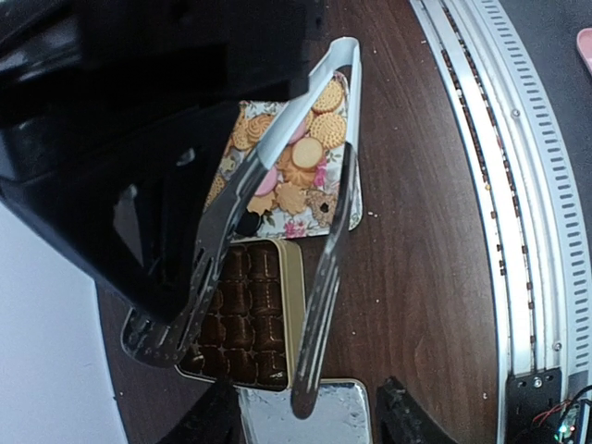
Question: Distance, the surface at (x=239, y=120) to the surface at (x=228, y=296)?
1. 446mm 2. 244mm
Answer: 2

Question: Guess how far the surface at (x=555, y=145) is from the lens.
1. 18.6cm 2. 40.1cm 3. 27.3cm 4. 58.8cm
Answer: 3

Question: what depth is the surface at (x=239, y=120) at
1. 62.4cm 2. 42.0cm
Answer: 2

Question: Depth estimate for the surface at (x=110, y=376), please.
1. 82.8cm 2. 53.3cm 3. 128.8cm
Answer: 2

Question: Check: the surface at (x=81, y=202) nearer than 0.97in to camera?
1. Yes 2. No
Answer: 2

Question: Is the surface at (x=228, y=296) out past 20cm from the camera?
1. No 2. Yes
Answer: 2

